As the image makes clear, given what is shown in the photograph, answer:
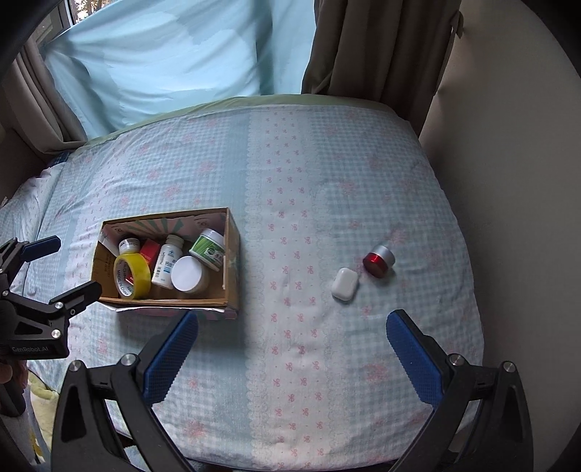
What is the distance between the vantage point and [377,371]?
33.9 cm

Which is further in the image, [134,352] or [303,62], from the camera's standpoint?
[303,62]

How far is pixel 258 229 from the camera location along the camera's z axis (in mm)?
459

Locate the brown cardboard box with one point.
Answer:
(232,269)

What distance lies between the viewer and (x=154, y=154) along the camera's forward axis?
0.554 meters

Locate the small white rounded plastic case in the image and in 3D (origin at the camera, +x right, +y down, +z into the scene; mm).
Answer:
(345, 284), at (101, 67, 399)

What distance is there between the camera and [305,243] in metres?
0.446

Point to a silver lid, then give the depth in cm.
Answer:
(384, 252), 38.9 cm

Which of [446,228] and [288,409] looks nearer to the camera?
[288,409]

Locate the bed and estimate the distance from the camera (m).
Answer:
(309, 182), 0.499 m

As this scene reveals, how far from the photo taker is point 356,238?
446mm

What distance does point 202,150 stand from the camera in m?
0.546

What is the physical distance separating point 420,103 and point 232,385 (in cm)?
103.0

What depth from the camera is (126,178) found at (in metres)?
0.525

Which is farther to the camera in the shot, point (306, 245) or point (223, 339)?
point (306, 245)

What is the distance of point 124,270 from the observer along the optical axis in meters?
0.385

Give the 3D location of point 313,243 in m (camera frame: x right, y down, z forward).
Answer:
(0.046, -0.010, 0.446)

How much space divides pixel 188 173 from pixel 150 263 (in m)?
0.261

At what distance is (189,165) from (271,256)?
34.6cm

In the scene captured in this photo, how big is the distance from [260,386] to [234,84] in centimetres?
110.9

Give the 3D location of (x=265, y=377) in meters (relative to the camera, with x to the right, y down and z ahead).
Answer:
(-0.044, 0.229, 0.346)
